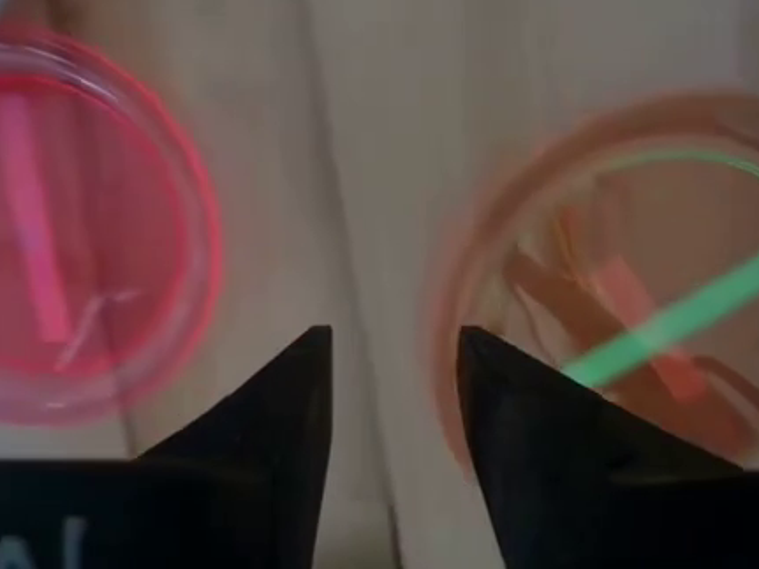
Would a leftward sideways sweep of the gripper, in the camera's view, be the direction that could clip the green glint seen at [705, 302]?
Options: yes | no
no
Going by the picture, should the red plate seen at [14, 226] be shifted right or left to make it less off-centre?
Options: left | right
right
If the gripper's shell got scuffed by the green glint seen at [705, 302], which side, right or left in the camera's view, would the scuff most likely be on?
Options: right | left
right
